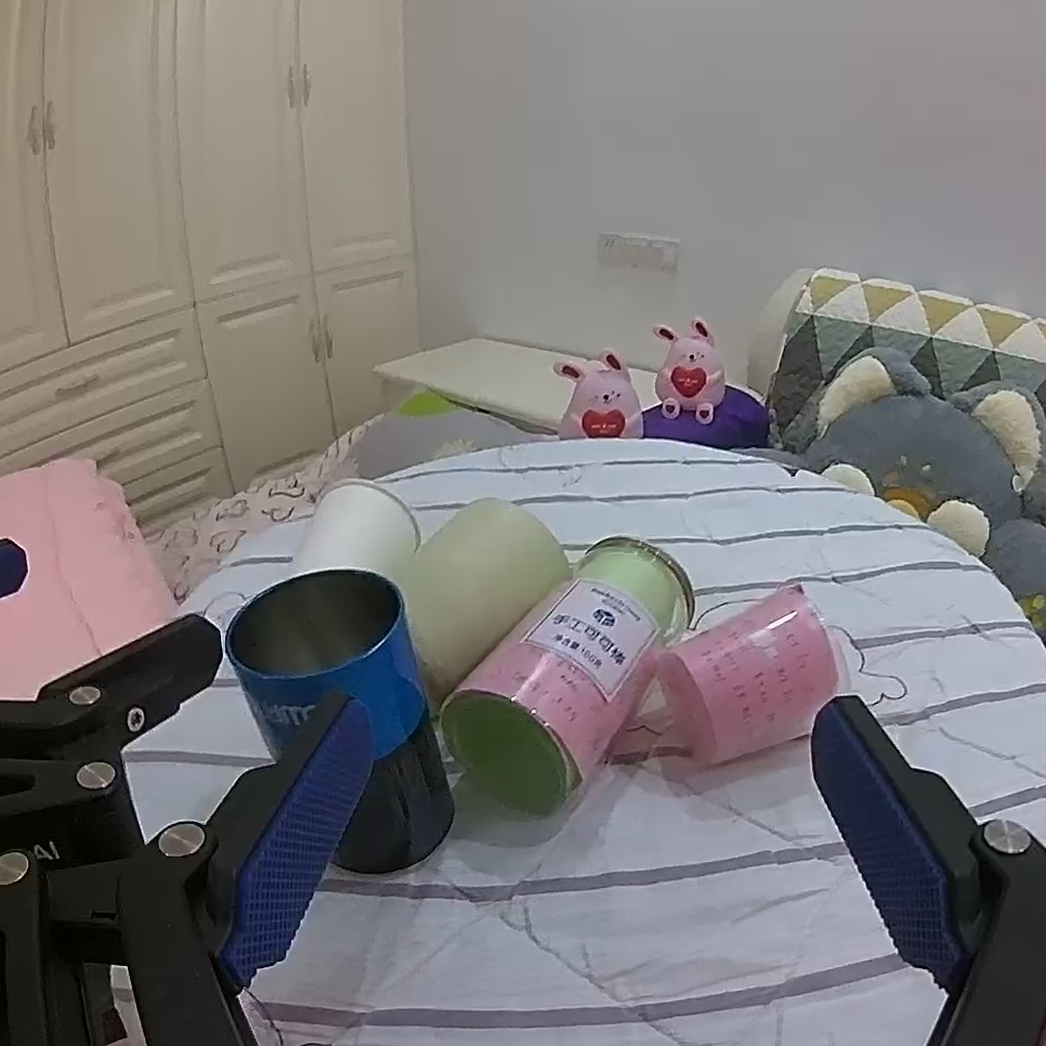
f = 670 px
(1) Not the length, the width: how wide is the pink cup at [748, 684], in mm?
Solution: 77 mm
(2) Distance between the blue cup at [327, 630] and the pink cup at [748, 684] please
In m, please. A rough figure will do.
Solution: 0.17 m
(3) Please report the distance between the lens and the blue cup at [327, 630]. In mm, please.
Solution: 244 mm
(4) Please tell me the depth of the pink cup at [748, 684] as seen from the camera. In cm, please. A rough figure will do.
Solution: 27 cm
